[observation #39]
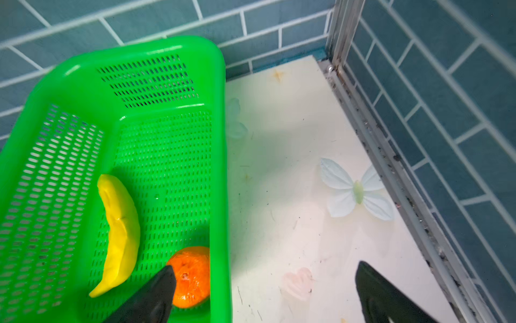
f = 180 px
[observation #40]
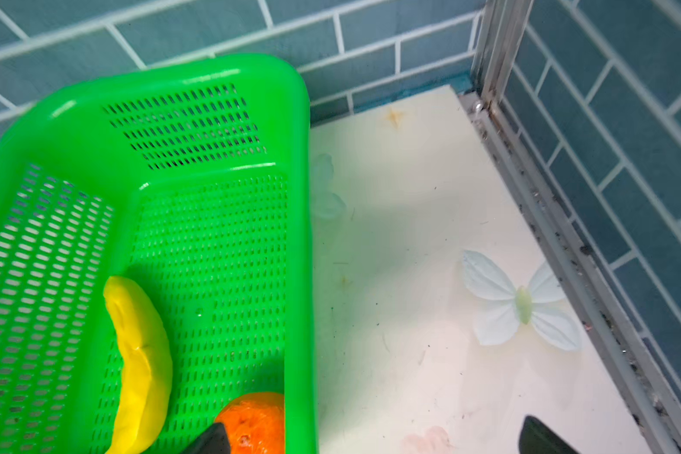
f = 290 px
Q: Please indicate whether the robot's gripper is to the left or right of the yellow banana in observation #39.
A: right
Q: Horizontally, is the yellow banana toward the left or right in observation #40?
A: left
